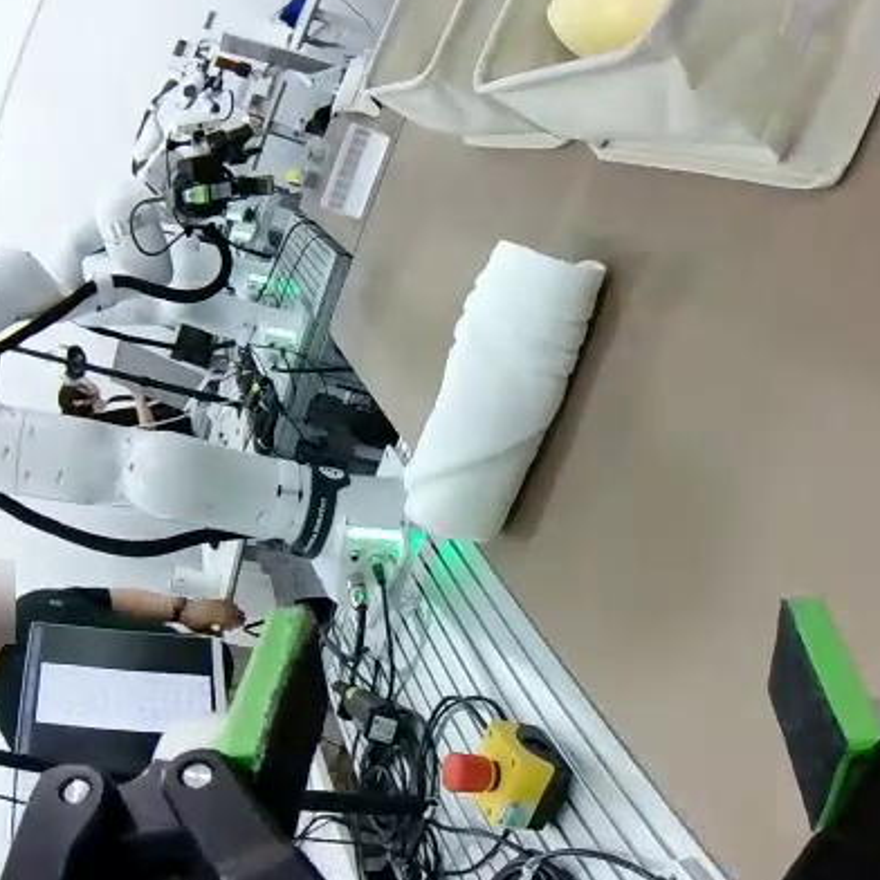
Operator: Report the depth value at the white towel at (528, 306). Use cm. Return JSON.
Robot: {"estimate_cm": 53.1}
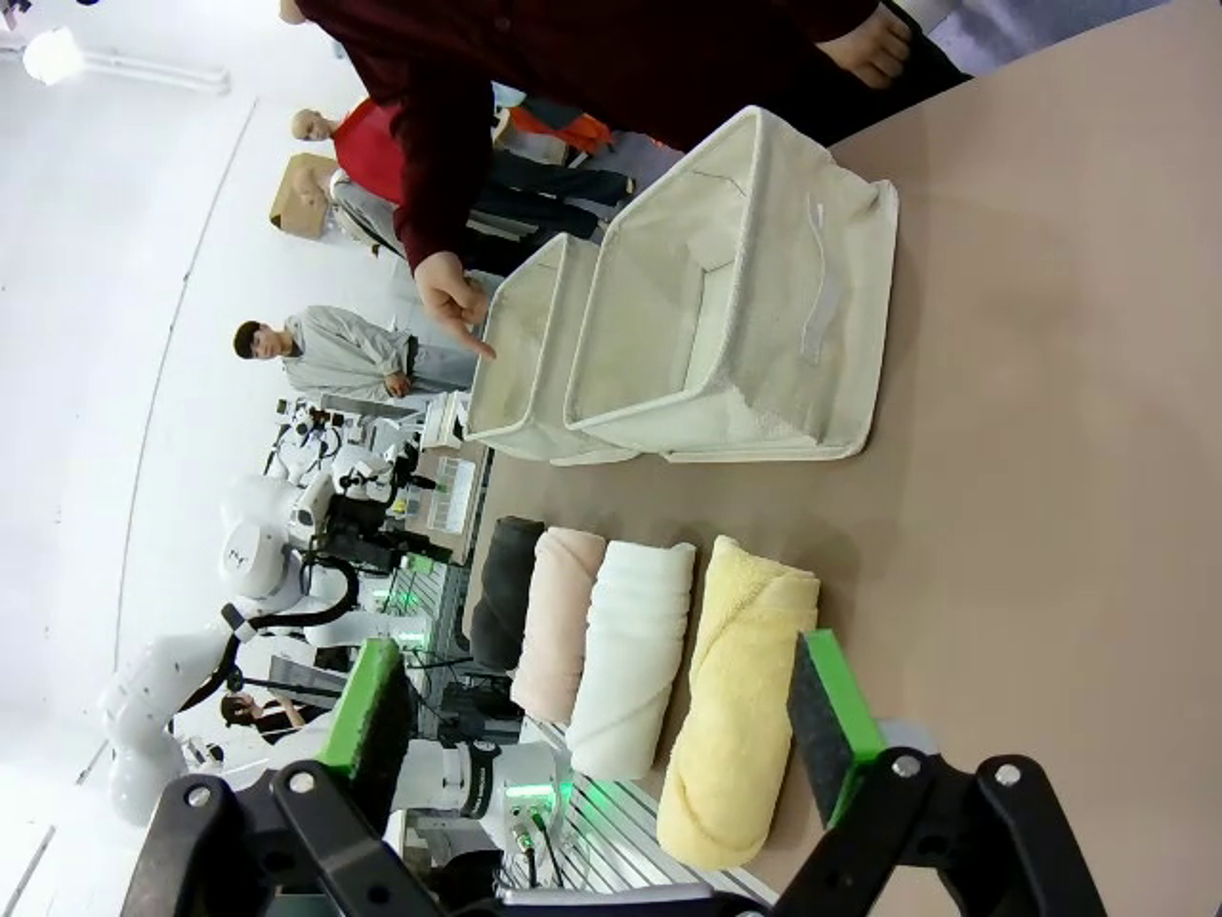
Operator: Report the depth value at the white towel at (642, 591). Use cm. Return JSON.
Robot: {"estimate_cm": 57.3}
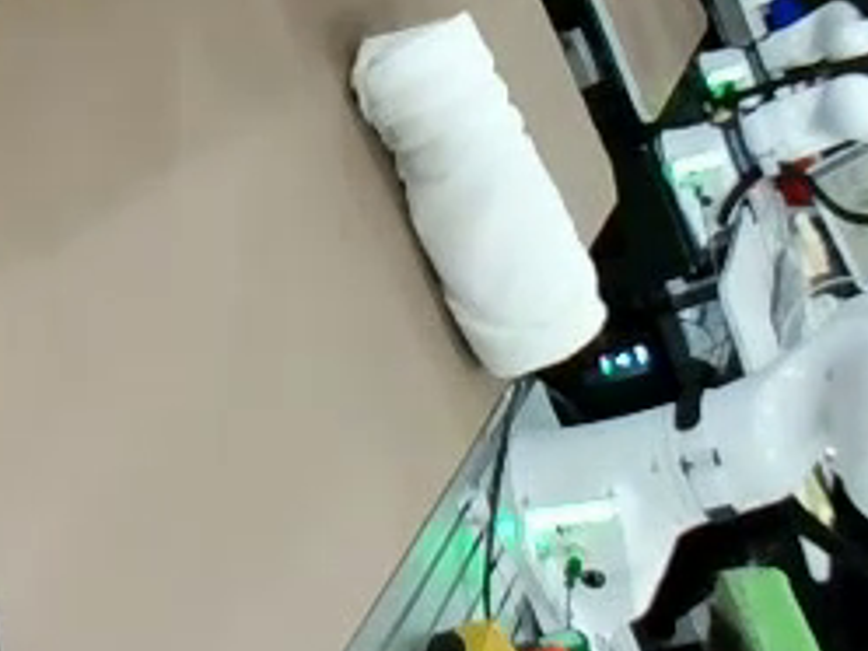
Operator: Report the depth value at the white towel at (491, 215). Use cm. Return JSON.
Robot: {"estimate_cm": 71.0}
